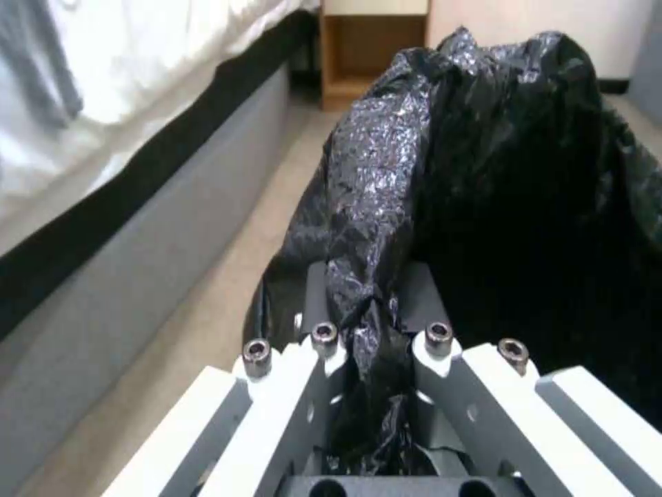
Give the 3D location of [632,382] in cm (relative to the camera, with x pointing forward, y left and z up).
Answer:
(19.7, -17.6, -5.7)

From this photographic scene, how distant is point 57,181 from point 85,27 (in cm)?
13.1

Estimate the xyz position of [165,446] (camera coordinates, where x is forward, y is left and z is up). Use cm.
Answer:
(7.1, 3.5, -3.1)

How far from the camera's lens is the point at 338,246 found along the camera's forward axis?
4.59 inches

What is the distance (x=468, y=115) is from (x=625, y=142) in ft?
0.29

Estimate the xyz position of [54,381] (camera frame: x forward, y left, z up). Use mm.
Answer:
(452, 373, -130)

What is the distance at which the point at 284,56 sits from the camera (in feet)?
3.68

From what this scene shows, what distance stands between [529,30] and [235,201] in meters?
1.32

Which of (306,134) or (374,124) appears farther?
(306,134)

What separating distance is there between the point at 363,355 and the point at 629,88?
70.76 inches

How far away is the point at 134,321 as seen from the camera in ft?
1.86

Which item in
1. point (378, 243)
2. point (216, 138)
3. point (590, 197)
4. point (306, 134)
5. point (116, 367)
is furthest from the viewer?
point (306, 134)

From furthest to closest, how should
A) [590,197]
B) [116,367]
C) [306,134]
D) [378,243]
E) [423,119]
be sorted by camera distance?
[306,134], [116,367], [590,197], [423,119], [378,243]

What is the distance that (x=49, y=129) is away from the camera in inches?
13.06

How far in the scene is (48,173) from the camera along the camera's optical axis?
33.7 cm

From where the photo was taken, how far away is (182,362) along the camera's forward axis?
58.7cm

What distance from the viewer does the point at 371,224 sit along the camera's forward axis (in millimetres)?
114

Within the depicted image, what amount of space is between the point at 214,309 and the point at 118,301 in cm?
17.7

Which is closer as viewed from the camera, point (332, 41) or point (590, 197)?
point (590, 197)

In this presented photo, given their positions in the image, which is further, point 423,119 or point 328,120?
point 328,120

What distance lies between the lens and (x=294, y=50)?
1202mm

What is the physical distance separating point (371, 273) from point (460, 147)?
3.23 inches

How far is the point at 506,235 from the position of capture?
7.65 inches
